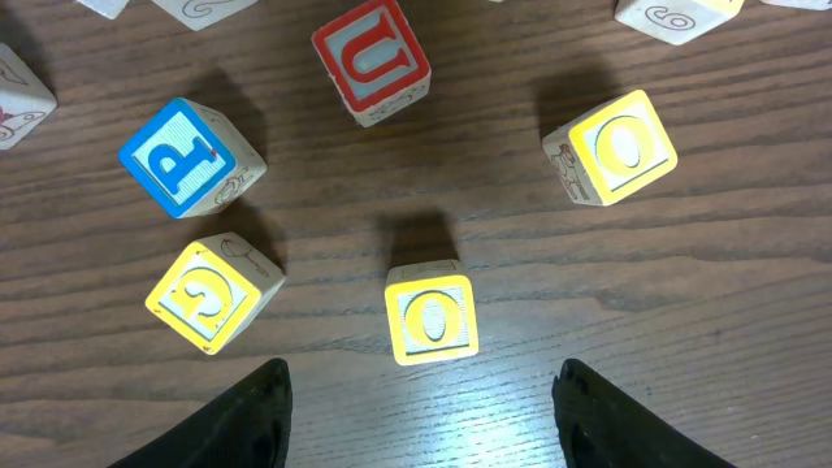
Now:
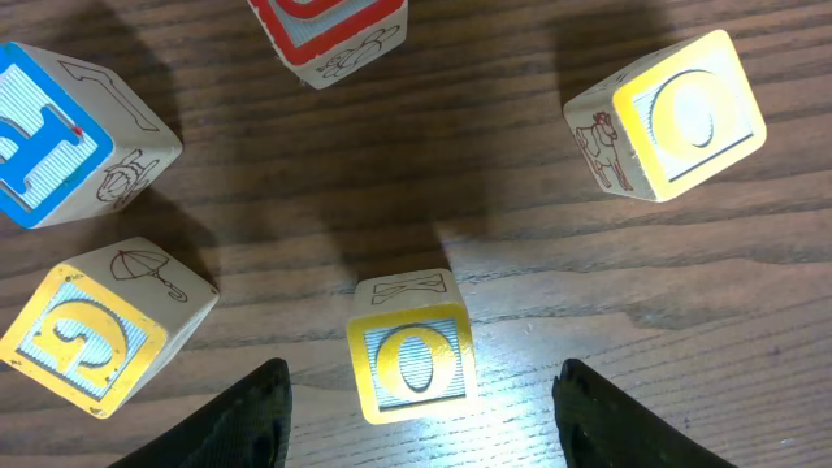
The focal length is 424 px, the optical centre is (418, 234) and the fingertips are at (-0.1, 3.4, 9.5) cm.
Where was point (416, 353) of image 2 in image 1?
[433, 312]
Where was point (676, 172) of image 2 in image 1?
[616, 185]
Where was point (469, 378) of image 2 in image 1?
[472, 333]
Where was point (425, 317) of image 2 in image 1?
[441, 285]
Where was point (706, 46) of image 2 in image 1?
[631, 100]
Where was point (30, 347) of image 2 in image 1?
[167, 301]
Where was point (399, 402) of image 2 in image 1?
[421, 349]
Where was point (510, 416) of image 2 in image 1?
[505, 380]
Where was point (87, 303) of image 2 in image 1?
[208, 270]
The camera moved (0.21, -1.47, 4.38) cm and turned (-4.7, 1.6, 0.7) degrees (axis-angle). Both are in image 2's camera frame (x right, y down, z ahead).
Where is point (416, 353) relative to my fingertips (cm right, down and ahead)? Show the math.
In image 1: (433, 312)
Lens distortion: small
Corrected for the turn = (433, 312) rotated by (4.7, -1.6, -0.7) degrees = (422, 276)
Shift in y = 276 - 353 = -77 px
Pixels from centre = 276 - 234 = 42 px
Depth = (focal length * move down - pixels from centre * move ahead) / shift = (424 * (-1.47) - 42 * 4.38) / (-77) = (-623.28 - 183.96) / (-77) = -807.24 / (-77) = 10.5 cm
Right of the camera = (x - centre x) * depth / focal length = (416 - 418) * 10.5 / 424 = 0.0 cm
Down from the camera = (y - centre y) * depth / focal length = (353 - 234) * 10.5 / 424 = 2.9 cm
Offset = (right, down, depth) - fingertips = (0.0, 2.9, 10.5) - (-0.1, 3.4, 9.5) = (0.1, -0.5, 1.0) cm
Would closing now pinch that exact spot? maybe
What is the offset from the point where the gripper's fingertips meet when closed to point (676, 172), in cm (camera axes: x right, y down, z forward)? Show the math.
In image 1: (616, 185)
Lens distortion: small
Corrected for the turn = (616, 185) rotated by (4.7, -1.6, -0.7) degrees = (603, 148)
Shift in x = 603 - 676 = -73 px
Pixels from centre = 603 - 418 = 185 px
Depth = (focal length * move right - pixels from centre * move ahead) / shift = (424 * 0.21 - 185 * 4.38) / (-73) = (89.04 - 810.3) / (-73) = -721.26 / (-73) = 9.9 cm
Right of the camera = (x - centre x) * depth / focal length = (676 - 418) * 9.9 / 424 = 6.0 cm
Down from the camera = (y - centre y) * depth / focal length = (172 - 234) * 9.9 / 424 = -1.4 cm
Offset = (right, down, depth) - fingertips = (6.0, -1.4, 9.9) - (-0.1, 3.4, 9.5) = (6.1, -4.8, 0.4) cm
Would closing now pinch that exact spot? no
